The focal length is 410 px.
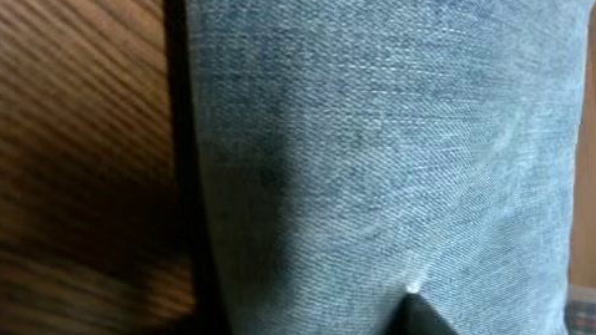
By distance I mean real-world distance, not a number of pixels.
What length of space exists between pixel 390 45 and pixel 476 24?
0.097 feet

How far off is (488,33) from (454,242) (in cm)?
5.2

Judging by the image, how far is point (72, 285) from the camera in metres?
0.075

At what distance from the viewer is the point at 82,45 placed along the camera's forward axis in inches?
2.83

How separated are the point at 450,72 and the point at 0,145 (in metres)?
0.085

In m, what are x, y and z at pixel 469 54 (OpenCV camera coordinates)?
(0.040, -0.027, 0.091)

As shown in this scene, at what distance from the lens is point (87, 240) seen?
0.076 m

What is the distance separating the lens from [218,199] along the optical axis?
0.248ft

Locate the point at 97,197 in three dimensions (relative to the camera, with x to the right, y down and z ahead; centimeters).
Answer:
(-3.6, 0.5, 7.6)

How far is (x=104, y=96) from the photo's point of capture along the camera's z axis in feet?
0.246

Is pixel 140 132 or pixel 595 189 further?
pixel 595 189

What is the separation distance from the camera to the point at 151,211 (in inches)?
3.27

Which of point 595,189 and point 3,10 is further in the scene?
point 595,189

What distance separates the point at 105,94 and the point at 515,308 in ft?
0.413

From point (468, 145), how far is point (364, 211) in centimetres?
3.6

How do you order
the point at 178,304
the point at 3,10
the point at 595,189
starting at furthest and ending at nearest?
1. the point at 595,189
2. the point at 178,304
3. the point at 3,10

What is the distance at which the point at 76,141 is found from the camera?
0.073 m

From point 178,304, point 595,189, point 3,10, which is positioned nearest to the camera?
point 3,10

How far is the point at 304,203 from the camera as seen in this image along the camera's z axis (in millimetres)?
72

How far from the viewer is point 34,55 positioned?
0.222 feet

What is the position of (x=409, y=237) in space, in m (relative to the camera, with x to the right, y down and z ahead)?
(0.024, 0.015, 0.085)
